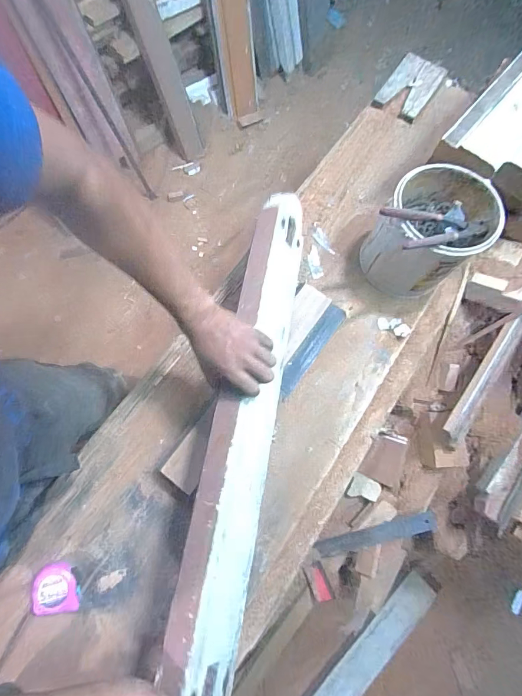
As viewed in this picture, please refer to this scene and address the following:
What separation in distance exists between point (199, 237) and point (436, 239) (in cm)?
103.2

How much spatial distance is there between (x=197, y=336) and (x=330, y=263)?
433 millimetres

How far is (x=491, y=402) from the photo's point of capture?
0.94 metres

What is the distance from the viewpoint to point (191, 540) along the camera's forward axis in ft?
1.60

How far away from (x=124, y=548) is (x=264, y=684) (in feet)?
3.29

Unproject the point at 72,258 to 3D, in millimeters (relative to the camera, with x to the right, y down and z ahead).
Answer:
(-769, -369, 1441)

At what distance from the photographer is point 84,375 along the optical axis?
0.66m

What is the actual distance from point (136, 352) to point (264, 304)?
2.971 feet

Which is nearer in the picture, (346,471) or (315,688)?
(346,471)

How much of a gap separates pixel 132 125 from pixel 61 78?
1.371ft

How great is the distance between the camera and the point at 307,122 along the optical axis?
165.2cm

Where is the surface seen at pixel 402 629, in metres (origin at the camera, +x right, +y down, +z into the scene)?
(0.450, 0.908, 1.359)

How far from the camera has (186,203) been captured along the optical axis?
151.8cm

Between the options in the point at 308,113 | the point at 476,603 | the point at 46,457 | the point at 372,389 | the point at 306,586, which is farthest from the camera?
the point at 308,113

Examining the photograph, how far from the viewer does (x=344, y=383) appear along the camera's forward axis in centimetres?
75.4

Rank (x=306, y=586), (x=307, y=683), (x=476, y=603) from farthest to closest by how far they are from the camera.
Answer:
(x=476, y=603)
(x=307, y=683)
(x=306, y=586)

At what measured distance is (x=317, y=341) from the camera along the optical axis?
2.370 feet

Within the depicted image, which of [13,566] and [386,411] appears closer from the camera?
[13,566]

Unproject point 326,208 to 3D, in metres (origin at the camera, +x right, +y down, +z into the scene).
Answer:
(0.144, -0.323, 0.862)

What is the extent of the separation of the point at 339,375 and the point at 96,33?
56.54 inches

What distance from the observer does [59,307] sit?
54.64 inches

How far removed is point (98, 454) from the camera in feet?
2.15

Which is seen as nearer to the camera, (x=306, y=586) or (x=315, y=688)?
(x=306, y=586)
